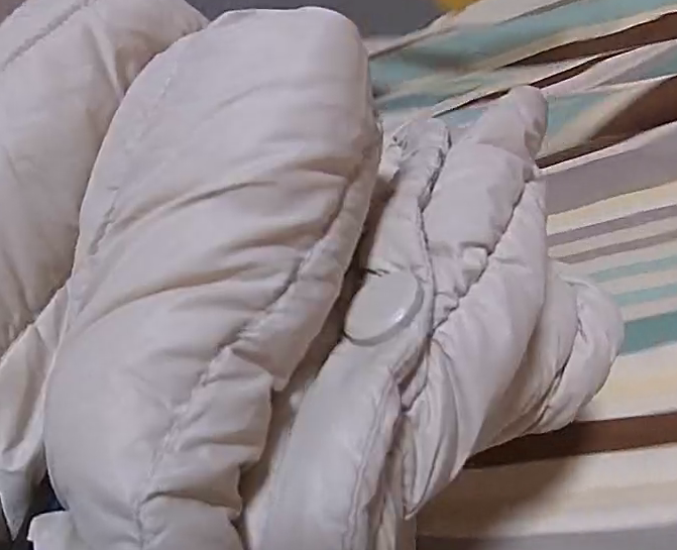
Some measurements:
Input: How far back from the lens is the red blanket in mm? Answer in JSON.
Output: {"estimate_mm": null}
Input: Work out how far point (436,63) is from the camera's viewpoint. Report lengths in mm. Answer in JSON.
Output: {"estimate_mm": 780}
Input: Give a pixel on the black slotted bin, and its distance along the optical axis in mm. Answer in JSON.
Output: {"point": null, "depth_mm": null}
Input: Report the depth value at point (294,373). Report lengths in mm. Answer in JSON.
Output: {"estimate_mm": 84}
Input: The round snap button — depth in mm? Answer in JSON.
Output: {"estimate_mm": 91}
